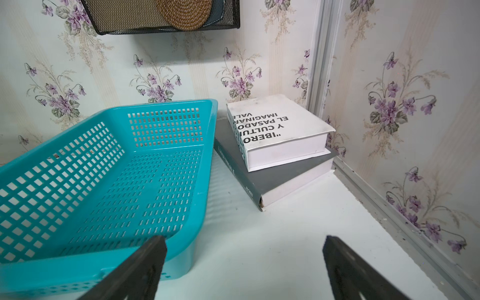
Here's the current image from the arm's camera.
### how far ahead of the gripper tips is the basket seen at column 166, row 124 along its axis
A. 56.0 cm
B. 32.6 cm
B.

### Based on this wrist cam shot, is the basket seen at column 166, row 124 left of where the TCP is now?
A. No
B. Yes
B.

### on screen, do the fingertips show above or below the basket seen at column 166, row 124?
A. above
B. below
B.

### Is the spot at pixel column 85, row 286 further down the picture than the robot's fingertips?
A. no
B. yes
B.

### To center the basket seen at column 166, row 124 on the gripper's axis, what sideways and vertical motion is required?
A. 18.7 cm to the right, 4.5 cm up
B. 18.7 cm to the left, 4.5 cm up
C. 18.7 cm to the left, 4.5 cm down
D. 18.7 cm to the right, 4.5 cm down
C.

